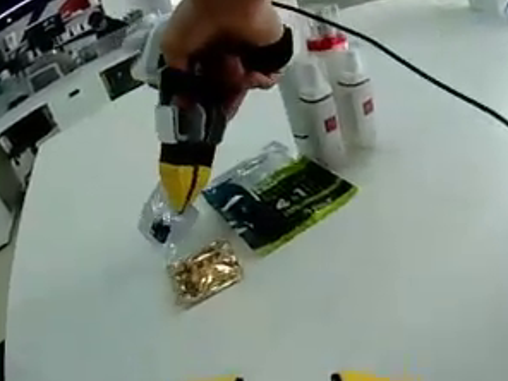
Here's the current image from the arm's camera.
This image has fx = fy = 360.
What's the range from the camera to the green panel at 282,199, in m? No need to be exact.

0.36

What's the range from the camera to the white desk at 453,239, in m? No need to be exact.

0.27

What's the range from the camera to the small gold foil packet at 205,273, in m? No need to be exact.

0.31

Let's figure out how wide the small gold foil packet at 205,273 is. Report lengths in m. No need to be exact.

0.06

